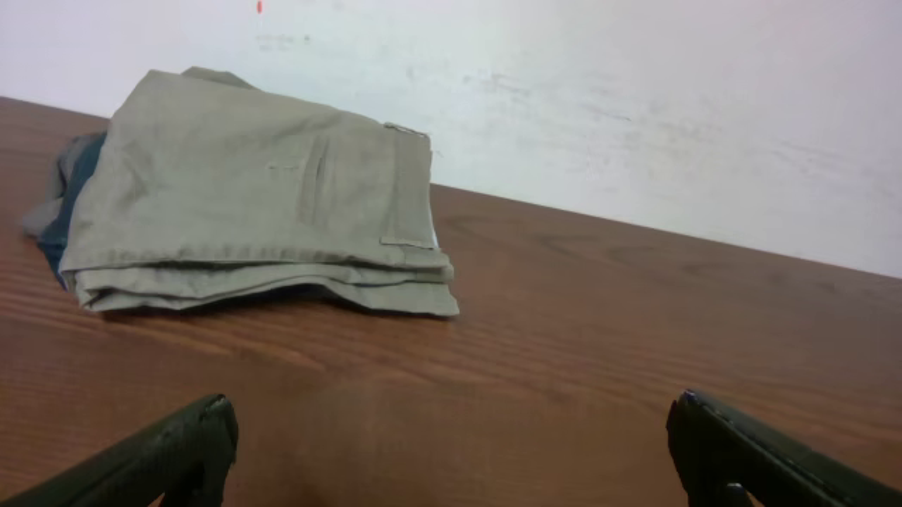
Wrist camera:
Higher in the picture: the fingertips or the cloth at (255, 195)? the cloth at (255, 195)
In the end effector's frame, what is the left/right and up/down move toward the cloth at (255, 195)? 15.3 centimetres to the left, 4.2 centimetres down
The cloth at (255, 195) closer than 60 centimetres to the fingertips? yes
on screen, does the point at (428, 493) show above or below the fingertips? below
